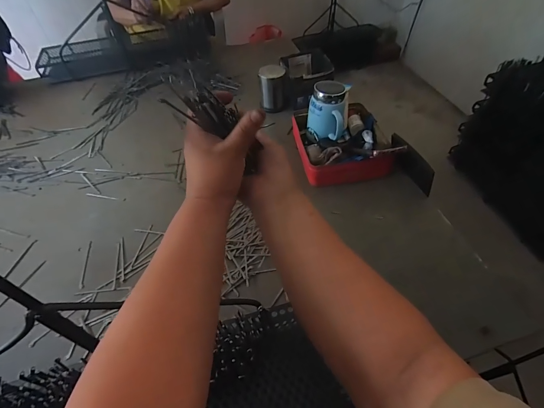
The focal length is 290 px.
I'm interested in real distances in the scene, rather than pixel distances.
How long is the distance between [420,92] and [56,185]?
1.704 metres

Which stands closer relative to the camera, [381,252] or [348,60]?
[381,252]

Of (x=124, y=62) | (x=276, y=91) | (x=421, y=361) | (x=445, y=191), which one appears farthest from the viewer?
(x=445, y=191)

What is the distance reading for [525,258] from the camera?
113.1 cm

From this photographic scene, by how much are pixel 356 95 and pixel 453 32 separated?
0.574m

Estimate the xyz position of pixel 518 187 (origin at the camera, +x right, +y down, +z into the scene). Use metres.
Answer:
(1.003, -0.066, 1.200)

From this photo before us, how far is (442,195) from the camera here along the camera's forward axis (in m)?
1.442

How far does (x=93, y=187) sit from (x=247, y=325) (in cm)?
56.2

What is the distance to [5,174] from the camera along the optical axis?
0.758 metres

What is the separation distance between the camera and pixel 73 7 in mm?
1520

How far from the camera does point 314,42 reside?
1.803 meters

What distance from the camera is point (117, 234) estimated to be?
623 millimetres

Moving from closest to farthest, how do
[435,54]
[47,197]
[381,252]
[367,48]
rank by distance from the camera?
[381,252] < [47,197] < [435,54] < [367,48]

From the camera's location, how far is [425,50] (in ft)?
5.523

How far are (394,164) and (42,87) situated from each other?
3.955ft

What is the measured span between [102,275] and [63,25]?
165.2 centimetres

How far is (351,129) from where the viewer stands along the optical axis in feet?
2.513

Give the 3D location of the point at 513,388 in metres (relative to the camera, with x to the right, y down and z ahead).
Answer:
(0.571, 0.437, 0.696)

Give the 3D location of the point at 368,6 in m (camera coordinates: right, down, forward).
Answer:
(0.581, -1.186, 1.767)

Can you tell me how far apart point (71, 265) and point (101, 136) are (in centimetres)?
43.2

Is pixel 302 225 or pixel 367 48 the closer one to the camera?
pixel 302 225

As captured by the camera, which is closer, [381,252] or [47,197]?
[381,252]

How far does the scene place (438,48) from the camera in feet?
5.233
